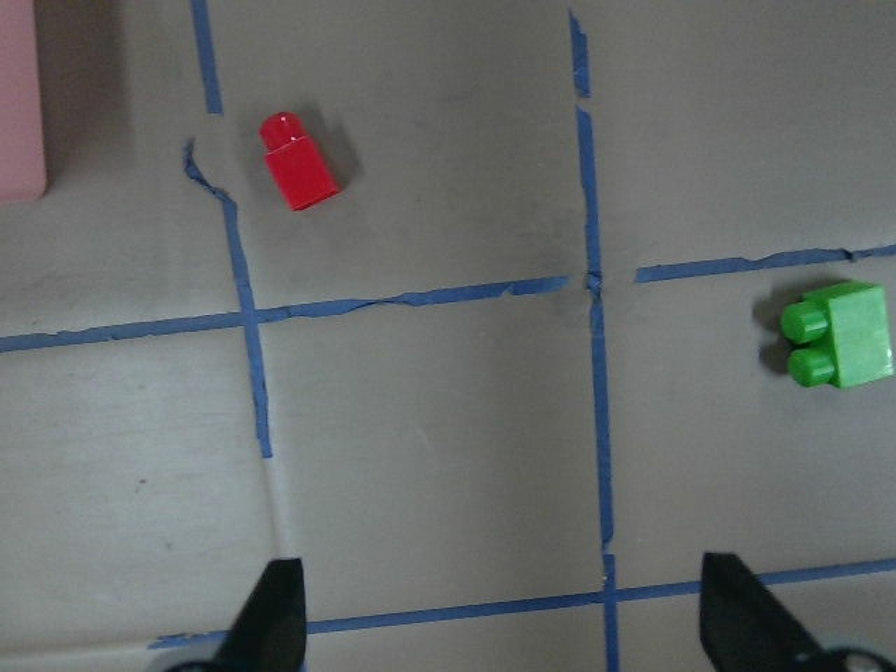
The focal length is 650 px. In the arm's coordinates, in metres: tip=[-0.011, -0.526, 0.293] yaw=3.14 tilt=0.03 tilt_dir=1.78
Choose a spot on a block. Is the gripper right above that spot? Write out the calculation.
Block: pixel (837, 328)
Going straight down, the gripper lands at: (466, 366)
Gap right in the picture ≈ 0.243 m
Gap up in the picture ≈ 0.025 m
Picture right, in the arm's axes = (cos(yaw), sin(yaw)) = (cos(3.14), sin(3.14)) = (-1.000, 0.002)
Picture up, in the arm's axes = (-sin(yaw), cos(yaw)) = (-0.002, -1.000)
Move = gap right × picture right + gap up × picture up = 0.243 × (-1.000, 0.002) + 0.025 × (-0.002, -1.000) = (-0.243, -0.025) m
Target = tip + move = (-0.011, -0.526) + (-0.243, -0.025) = (-0.254, -0.551) m
Length of the move = √((-0.243)² + (-0.025)²) = 0.244 m
Lined up (within 0.02 m)? 0.244 ≥ 0.02, so no
